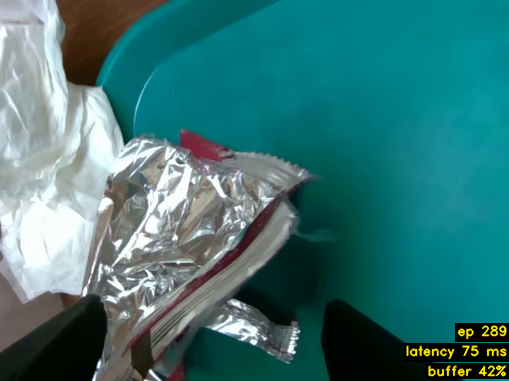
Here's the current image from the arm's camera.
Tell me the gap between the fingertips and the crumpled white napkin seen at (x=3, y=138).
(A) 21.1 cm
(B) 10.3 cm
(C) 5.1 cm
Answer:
B
